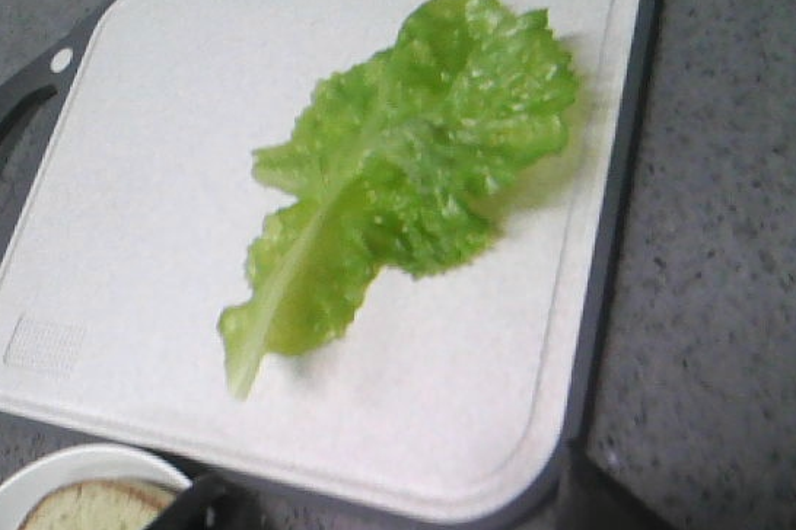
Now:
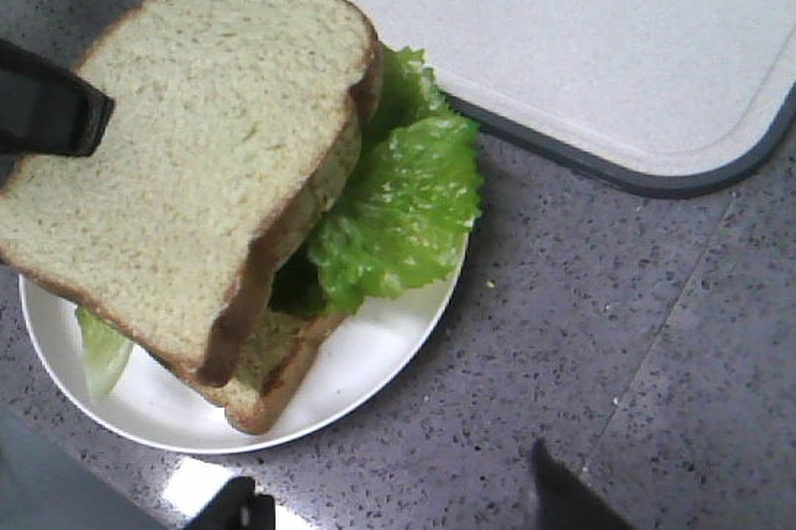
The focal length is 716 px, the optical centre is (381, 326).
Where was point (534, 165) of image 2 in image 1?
[341, 523]
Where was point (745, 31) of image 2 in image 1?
[508, 297]
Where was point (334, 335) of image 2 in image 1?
out of view
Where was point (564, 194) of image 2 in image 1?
out of view
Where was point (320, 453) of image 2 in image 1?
out of view
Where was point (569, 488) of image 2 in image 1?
on the gripper
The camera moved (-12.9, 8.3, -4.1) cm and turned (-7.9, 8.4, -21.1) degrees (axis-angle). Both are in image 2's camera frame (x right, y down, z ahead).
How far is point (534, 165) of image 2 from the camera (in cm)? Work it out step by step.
Same point in image 1: (341, 523)
Lens distortion: small
Without the rotation = (341, 523) rotated by (7.9, -8.4, 21.1) degrees = (188, 379)
Shift in x = 188 - 534 = -346 px
Pixels from centre = 188 - 381 = -193 px
Depth = (focal length * move right - pixels from centre * move ahead) / shift = (716 * (-12.9) - (-193) * (-4.1)) / (-346) = (-9236.4 - 791.3) / (-346) = -10027.7 / (-346) = 29.0 cm
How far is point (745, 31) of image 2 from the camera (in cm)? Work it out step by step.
Same point in image 1: (508, 297)
Lens distortion: small
Without the rotation = (508, 297) rotated by (7.9, -8.4, 21.1) degrees = (425, 229)
Shift in x = 425 - 745 = -320 px
Pixels from centre = 425 - 381 = 44 px
Depth = (focal length * move right - pixels from centre * move ahead) / shift = (716 * (-12.9) - 44 * (-4.1)) / (-320) = (-9236.4 - (-180.4)) / (-320) = -9056 / (-320) = 28.3 cm
